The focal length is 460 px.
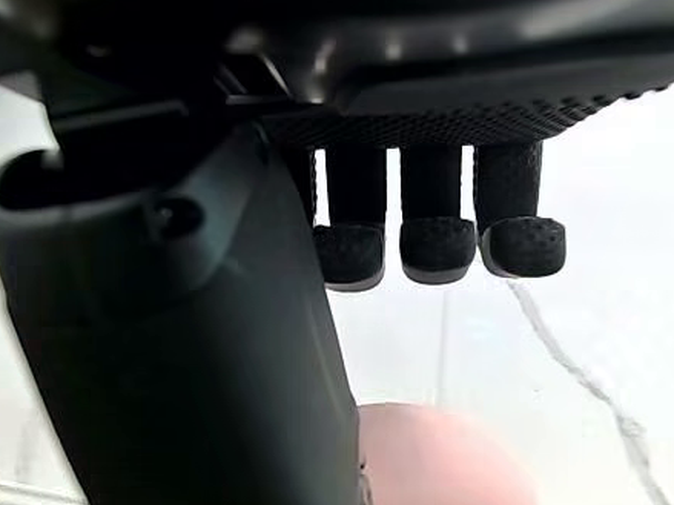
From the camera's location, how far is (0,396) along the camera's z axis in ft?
2.032

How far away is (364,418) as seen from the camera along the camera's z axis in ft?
0.619

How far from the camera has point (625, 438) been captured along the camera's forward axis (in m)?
0.353

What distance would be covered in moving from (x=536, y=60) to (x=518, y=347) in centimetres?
40.7

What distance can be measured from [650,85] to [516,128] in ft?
0.080

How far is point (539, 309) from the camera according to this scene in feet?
1.395

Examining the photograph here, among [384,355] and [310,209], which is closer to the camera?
[310,209]

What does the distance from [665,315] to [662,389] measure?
0.066m

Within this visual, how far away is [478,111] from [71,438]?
6.8 cm

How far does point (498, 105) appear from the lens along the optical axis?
69mm

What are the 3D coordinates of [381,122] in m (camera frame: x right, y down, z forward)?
(0.008, -0.022, 0.078)

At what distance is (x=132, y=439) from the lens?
5.1cm

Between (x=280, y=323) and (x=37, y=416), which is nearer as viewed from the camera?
(x=280, y=323)

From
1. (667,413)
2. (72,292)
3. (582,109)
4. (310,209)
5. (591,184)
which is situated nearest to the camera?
(72,292)

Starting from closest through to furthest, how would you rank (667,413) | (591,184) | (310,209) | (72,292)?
(72,292) < (310,209) < (667,413) < (591,184)

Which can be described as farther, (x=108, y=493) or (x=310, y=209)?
(x=310, y=209)

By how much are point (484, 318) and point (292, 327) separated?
41.5cm

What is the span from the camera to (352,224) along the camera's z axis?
0.443 feet

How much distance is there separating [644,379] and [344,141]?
0.401 metres

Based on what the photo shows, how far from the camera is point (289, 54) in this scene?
0.054 m

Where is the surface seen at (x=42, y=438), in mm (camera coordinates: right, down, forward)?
(-332, 212, 567)

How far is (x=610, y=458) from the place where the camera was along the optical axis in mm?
351

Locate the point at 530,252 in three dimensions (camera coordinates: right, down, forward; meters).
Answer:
(0.052, 0.000, 0.120)
